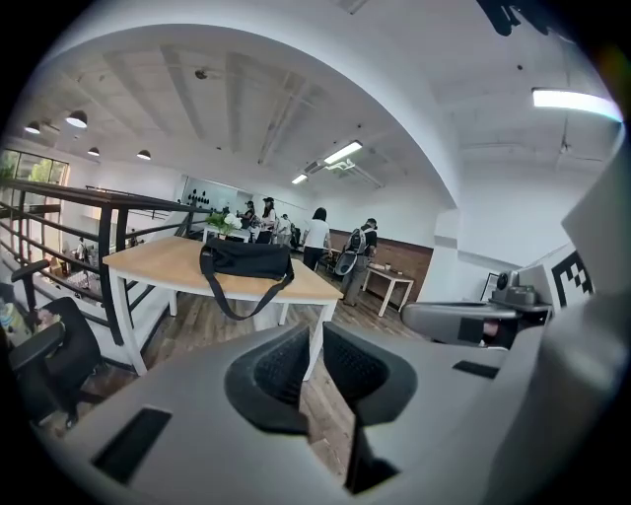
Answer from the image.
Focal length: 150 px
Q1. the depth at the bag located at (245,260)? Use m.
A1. 0.70 meters

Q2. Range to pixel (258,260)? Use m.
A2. 0.73 meters

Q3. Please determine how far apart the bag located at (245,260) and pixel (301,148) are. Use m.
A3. 4.41 meters

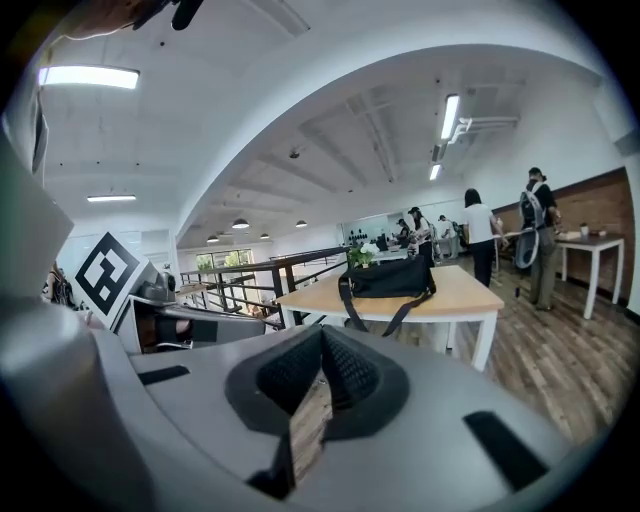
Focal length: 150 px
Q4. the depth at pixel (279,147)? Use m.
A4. 3.19 meters

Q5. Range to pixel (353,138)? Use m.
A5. 3.10 meters

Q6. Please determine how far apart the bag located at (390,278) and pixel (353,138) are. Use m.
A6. 3.75 meters

